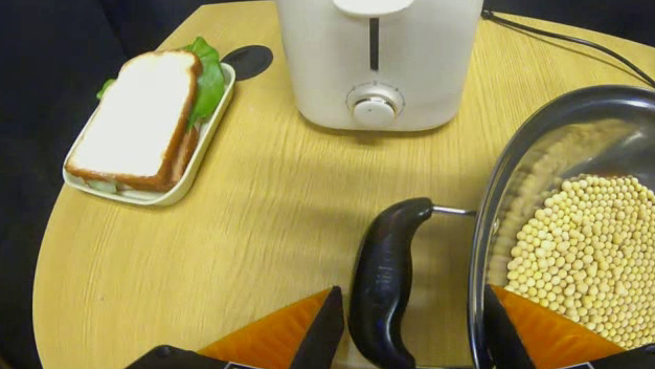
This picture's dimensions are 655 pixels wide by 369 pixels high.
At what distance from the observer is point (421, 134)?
22.6 cm

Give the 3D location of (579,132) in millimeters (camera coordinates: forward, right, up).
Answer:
(158, 150, 34)

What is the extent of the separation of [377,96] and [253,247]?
0.124 meters

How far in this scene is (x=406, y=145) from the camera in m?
0.223

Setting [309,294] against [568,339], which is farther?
[309,294]

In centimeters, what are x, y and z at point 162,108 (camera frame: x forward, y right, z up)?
(21.6, -12.2, 5.6)

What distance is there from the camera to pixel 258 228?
203mm

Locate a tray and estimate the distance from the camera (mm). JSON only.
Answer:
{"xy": [201, 148], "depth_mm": 220}

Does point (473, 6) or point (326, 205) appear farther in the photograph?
point (326, 205)

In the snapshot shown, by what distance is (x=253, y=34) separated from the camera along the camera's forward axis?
32.0 centimetres

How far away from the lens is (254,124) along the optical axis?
0.247 metres

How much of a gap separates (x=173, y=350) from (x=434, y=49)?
0.626ft

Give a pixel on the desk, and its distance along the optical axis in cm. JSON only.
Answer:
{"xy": [193, 274], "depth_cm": 19.1}

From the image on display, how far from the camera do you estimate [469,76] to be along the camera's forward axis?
0.841ft

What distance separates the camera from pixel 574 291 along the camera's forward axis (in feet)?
0.470

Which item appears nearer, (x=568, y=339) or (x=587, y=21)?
(x=568, y=339)

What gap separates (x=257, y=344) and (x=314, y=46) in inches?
6.24

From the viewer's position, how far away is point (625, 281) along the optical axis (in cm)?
13.9

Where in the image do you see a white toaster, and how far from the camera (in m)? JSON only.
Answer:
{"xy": [379, 12], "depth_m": 0.125}

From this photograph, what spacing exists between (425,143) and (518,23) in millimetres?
247
